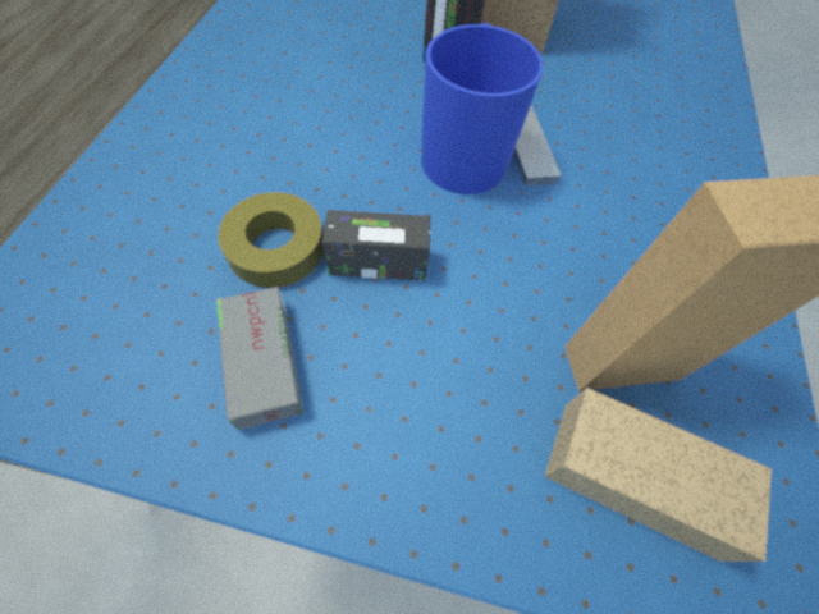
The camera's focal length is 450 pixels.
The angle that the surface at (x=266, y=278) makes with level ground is 89 deg.
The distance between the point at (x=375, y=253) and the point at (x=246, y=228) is 3.5 in.
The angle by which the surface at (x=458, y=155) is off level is 87 deg.
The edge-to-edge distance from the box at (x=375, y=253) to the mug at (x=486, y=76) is 2.2 in.
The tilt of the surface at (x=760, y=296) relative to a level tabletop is 90 deg.
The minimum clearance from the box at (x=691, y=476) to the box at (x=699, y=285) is 0.5 in.
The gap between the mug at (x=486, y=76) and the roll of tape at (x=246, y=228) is 3.7 in.
